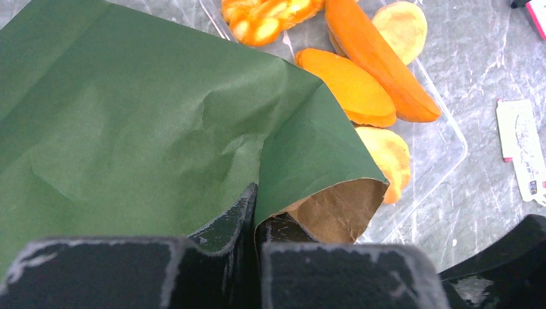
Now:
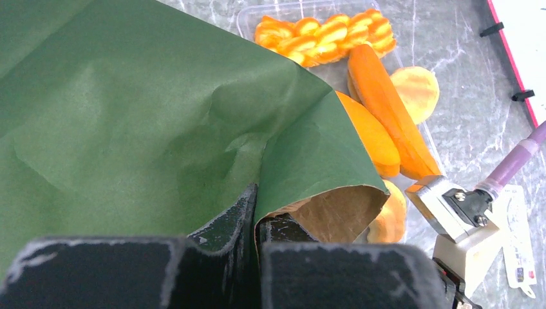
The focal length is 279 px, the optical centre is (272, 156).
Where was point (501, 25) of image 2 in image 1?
out of view
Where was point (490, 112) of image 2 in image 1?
[489, 28]
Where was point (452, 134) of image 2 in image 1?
[449, 63]
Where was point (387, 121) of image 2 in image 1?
[376, 71]
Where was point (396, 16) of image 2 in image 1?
out of view
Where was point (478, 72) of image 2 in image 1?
out of view
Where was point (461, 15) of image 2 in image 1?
out of view
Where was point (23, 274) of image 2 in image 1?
on the gripper
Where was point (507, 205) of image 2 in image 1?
[514, 123]
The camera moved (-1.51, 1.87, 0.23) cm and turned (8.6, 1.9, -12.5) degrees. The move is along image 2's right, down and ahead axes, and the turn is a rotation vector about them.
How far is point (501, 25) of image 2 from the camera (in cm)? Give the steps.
In image 1: out of view, so can't triangulate
Depth by eye ≈ 53.6 cm
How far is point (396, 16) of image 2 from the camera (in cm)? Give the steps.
In image 1: out of view, so can't triangulate
Depth by eye ≈ 46.9 cm
